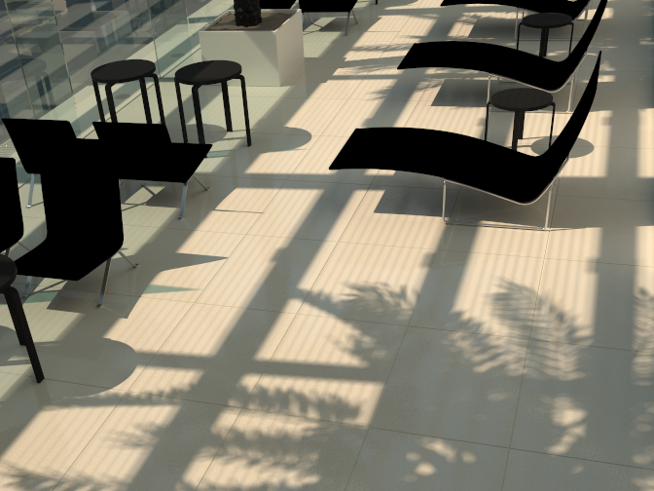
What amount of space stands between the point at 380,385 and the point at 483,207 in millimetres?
2661

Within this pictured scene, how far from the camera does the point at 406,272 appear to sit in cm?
667

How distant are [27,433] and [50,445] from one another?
222 mm

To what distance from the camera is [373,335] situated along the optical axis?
5915mm

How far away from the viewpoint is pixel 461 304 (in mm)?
6215

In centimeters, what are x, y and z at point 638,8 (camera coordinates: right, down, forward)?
(424, -316, 1271)

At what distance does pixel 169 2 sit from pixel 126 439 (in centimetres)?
724

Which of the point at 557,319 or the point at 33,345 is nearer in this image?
the point at 33,345

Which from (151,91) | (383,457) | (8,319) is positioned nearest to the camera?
(383,457)

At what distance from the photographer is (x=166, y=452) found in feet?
16.1

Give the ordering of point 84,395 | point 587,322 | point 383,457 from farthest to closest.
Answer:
point 587,322 → point 84,395 → point 383,457

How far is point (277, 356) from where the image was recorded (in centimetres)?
575

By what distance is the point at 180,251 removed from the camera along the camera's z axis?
23.6ft

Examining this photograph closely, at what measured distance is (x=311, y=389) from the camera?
540 cm

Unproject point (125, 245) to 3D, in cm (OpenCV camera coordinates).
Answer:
(-175, -1, 735)

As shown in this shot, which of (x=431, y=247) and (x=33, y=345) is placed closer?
(x=33, y=345)

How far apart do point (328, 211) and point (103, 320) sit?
92.3 inches

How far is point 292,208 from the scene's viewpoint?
7784 millimetres

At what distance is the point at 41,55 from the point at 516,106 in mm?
4520

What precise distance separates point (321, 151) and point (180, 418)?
170 inches

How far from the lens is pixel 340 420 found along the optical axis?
16.8 ft

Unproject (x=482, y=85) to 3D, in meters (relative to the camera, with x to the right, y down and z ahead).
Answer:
(1.76, -1.79, 10.36)

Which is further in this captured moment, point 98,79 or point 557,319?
point 98,79
